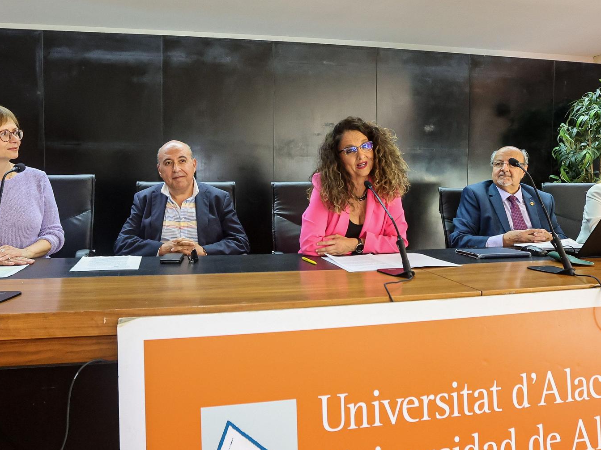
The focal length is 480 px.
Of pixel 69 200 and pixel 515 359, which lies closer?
pixel 515 359

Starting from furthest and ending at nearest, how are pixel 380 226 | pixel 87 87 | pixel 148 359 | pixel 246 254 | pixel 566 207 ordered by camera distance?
pixel 87 87, pixel 566 207, pixel 380 226, pixel 246 254, pixel 148 359

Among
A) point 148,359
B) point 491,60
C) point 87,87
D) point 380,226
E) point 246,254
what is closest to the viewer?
point 148,359

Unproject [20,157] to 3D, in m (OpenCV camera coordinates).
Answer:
(-2.15, -0.52, 3.73)

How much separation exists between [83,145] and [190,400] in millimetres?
3384

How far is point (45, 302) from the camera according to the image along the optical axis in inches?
39.5

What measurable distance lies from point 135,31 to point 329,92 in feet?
8.21

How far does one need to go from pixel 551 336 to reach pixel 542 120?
4.17m

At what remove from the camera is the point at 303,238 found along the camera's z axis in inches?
88.6

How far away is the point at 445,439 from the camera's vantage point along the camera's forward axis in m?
0.98

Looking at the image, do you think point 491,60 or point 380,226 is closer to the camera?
point 380,226

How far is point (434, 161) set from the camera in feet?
14.5

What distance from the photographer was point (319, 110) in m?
4.17

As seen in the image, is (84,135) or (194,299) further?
(84,135)

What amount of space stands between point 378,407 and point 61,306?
67 centimetres

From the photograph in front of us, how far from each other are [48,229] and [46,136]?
1.92m

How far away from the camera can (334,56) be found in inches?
165

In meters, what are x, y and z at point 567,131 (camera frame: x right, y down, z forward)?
(2.52, -0.88, 4.53)

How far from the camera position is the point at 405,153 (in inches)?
170

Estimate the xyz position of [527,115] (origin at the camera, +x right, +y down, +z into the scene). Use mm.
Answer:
(2169, -1041, 4596)

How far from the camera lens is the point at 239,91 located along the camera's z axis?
13.2 ft

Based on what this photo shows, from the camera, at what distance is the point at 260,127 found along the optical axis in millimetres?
4072

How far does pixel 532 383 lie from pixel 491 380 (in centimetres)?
10
